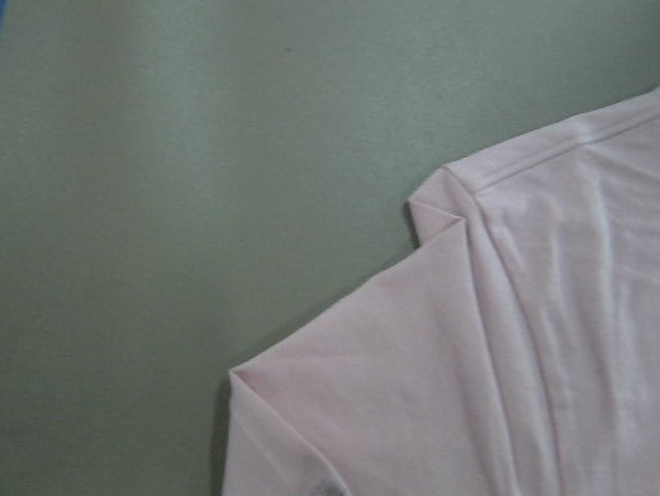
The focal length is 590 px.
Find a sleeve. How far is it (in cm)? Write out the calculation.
Position in the image: (374, 409)
Opposite edges: (233, 369), (493, 369)
Apparent size = 493 - 233 = 260 px
True size ≈ 9.6 cm
Distance = focal length * true size / apparent size = 590 * 9.6 / 260 = 21.8 cm
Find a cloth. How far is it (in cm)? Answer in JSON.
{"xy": [517, 374], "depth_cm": 22.1}
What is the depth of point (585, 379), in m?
0.226
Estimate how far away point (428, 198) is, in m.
0.243
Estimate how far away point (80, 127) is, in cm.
22.5
